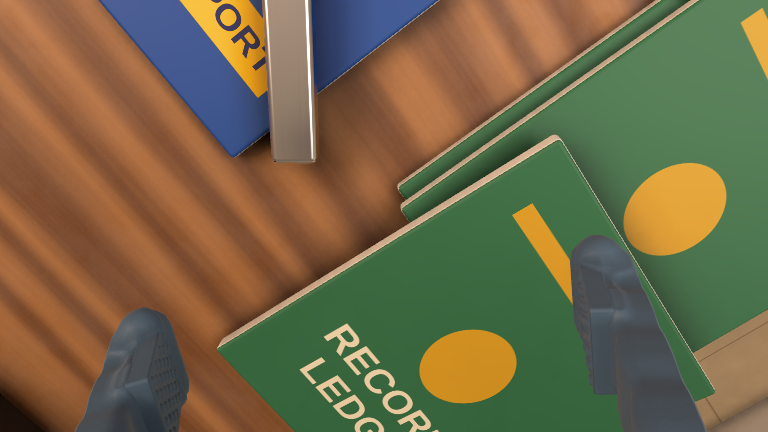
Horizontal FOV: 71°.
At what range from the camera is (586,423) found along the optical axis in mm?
390

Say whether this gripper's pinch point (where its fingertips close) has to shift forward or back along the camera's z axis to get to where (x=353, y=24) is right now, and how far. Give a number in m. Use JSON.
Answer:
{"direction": "forward", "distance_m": 0.154}

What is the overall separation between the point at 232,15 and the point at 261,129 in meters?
0.070

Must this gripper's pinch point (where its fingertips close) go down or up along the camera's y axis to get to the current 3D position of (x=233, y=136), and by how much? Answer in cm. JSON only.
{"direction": "up", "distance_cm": 8.3}

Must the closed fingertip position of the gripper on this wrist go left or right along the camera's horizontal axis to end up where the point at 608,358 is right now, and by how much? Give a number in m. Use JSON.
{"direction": "right", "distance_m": 0.059}

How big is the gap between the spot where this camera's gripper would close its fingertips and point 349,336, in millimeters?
212

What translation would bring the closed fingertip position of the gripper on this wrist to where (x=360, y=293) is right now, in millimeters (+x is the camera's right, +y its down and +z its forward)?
(-13, 20, 190)

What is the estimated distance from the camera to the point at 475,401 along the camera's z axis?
39.1 centimetres

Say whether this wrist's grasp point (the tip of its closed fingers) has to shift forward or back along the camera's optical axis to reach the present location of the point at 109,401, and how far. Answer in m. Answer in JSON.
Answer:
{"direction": "back", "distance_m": 0.042}

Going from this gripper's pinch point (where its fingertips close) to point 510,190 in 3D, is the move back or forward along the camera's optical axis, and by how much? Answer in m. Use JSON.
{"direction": "forward", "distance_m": 0.152}

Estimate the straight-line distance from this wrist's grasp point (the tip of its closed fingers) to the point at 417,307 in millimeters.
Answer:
194

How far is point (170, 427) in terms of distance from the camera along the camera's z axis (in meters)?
0.145

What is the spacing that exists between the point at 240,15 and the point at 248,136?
73 millimetres

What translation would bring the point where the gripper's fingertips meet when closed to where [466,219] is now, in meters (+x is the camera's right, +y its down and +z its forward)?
(0.055, -0.030, 0.162)

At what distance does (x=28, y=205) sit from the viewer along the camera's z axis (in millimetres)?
370

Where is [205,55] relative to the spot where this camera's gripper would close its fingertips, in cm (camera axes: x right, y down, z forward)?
(-10.6, -13.1, 15.7)

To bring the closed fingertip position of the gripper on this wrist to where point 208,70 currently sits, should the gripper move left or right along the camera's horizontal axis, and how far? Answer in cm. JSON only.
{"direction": "left", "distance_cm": 10.6}

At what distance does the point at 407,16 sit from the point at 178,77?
147 mm

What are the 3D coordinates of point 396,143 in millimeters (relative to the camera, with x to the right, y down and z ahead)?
(8, -49, 364)

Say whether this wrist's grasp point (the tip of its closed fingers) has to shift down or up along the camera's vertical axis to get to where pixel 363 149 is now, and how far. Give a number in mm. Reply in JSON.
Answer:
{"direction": "up", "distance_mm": 77}
